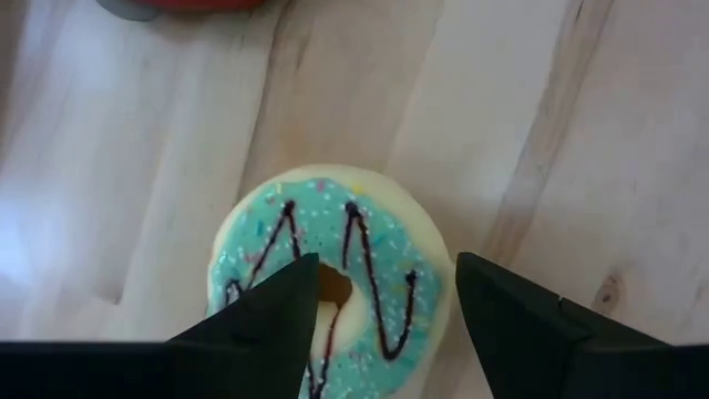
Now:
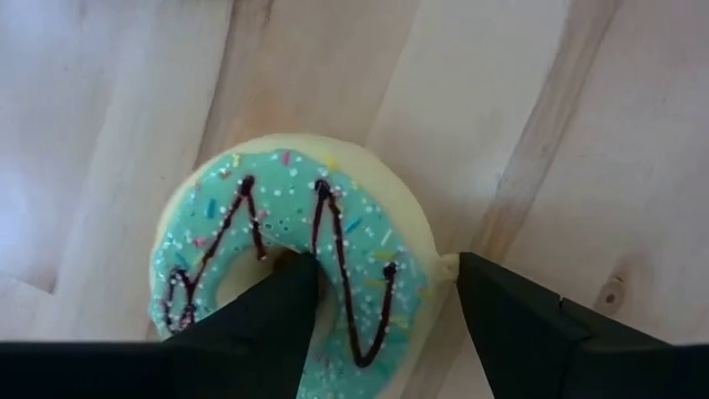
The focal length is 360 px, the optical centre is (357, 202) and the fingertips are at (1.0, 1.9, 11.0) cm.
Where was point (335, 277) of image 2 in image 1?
[365, 285]
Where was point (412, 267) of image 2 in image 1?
[430, 273]
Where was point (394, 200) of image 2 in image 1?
[412, 218]
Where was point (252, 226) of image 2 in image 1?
[292, 242]
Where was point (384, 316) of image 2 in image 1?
[408, 316]
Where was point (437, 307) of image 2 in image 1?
[450, 308]
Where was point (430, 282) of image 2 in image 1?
[445, 286]
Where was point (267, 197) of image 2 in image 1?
[305, 218]
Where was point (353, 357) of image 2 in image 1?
[382, 352]
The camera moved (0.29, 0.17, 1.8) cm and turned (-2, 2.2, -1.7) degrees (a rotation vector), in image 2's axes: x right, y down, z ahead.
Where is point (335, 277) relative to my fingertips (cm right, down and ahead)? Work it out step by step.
Same point in image 1: (365, 285)
Lens distortion: small
Corrected for the turn = (365, 285) rotated by (2, -2.2, 1.7) degrees = (349, 272)
Disparity in x = 349 - 335 = 14 px
Pixels from centre = 349 - 357 = -8 px
Depth = (focal length * move right - pixels from centre * move ahead) / disparity = (360 * 0.29 - (-8) * 1.8) / 14 = (104.4 - (-14.4)) / 14 = 118.8 / 14 = 8.5 cm
Right of the camera = (x - centre x) * depth / focal length = (335 - 357) * 8.5 / 360 = -0.5 cm
Down from the camera = (y - centre y) * depth / focal length = (277 - 202) * 8.5 / 360 = 1.8 cm
From the fingertips = (right, down, depth) - fingertips = (-0.5, 1.8, 8.5) - (1.0, 1.9, 11.0) = (-1.5, -0.1, -2.5) cm
Is that point where the fingertips would close? maybe
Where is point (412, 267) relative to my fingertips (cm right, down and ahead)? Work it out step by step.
Same point in image 1: (430, 273)
Lens distortion: small
Corrected for the turn = (430, 273) rotated by (2, -2.2, 1.7) degrees = (413, 261)
Disparity in y = 261 - 267 = -6 px, too small to triangulate
Depth by eye ≈ 8.9 cm
Right of the camera = (x - centre x) * depth / focal length = (412 - 357) * 8.9 / 360 = 1.4 cm
Down from the camera = (y - centre y) * depth / focal length = (267 - 202) * 8.9 / 360 = 1.6 cm
From the fingertips = (right, down, depth) - fingertips = (1.4, 1.6, 8.9) - (1.0, 1.9, 11.0) = (0.4, -0.3, -2.1) cm
Is that point where the fingertips would close? yes
